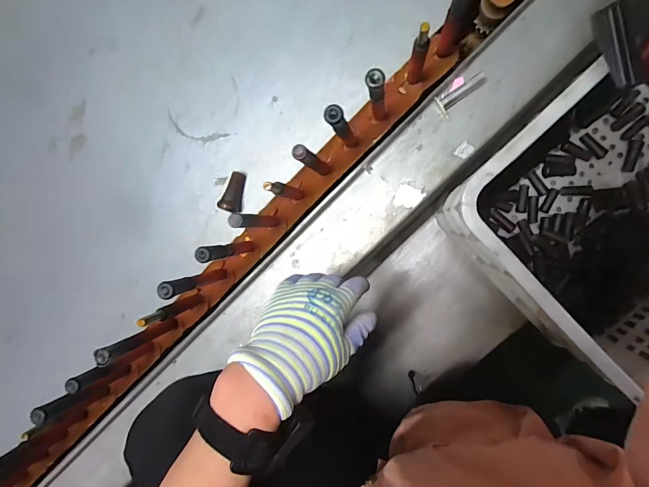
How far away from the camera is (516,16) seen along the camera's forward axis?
472 millimetres

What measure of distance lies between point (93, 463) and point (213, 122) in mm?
566

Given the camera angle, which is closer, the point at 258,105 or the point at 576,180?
the point at 258,105

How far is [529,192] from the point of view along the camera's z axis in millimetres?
621

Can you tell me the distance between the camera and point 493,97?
19.02 inches

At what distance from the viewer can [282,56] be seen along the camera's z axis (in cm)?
52.4

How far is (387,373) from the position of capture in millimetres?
735

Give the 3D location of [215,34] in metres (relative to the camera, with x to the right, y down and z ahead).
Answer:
(-0.156, -0.301, 0.543)

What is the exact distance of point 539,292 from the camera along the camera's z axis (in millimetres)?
377

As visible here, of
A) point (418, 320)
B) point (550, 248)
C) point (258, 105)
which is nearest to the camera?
point (258, 105)

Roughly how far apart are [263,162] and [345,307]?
27.8cm

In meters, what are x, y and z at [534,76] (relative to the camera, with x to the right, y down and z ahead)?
(0.272, -0.216, 0.467)

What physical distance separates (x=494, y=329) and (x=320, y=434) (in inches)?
15.30

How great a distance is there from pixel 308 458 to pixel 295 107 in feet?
2.065

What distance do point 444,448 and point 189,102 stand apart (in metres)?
0.554

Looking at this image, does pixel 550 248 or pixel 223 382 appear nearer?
pixel 223 382

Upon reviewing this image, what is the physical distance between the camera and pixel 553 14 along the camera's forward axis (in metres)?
0.453

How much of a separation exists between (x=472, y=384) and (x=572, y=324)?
0.413 metres

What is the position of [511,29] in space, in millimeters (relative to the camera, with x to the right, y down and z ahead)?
(245, -279, 474)

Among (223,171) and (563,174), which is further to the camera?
(563,174)

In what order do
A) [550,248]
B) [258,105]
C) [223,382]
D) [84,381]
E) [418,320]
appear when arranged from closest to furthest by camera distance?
[223,382] < [84,381] < [258,105] < [550,248] < [418,320]

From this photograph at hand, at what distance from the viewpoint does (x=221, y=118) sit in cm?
55.3

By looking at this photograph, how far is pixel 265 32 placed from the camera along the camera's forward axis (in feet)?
1.713
